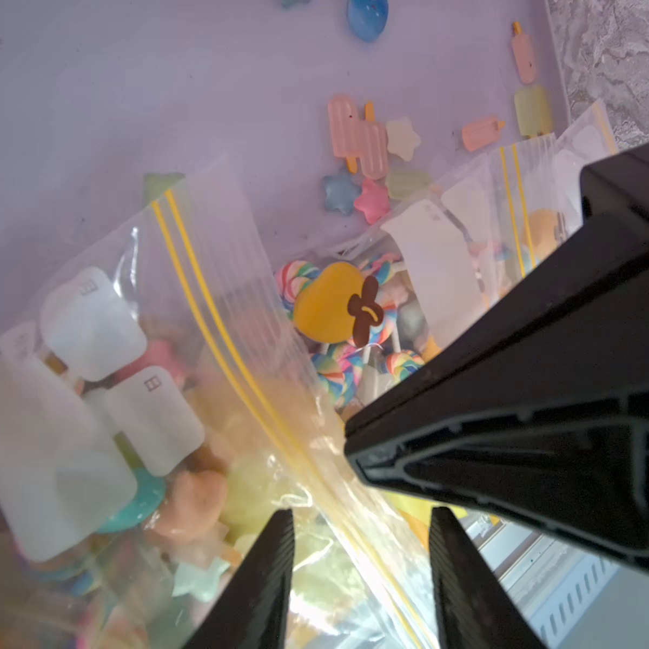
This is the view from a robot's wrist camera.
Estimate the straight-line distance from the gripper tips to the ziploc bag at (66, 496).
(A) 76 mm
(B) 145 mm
A
